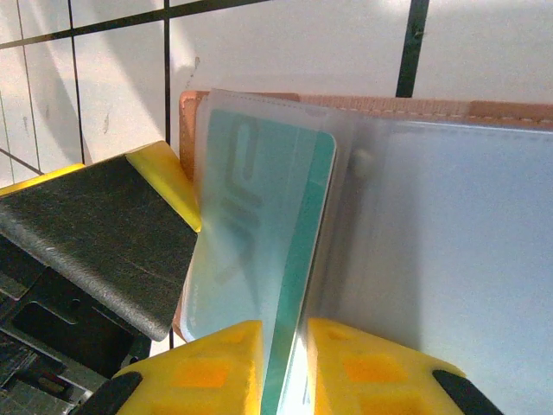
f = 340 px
Input: From the viewpoint of this shot, is the card holder located at (450, 259) under 4 cm away? Answer yes or no.
Output: No
Input: From the viewpoint of this shot, is the teal card located at (272, 207) under 20 cm away? Answer yes or no.
Output: Yes
Input: From the viewpoint of this shot, is the point at (404, 194) under 3 cm away? Answer yes or no.
Output: No
Input: From the viewpoint of this shot, is the point at (310, 45) under 20 cm away? Answer yes or no.
Output: Yes
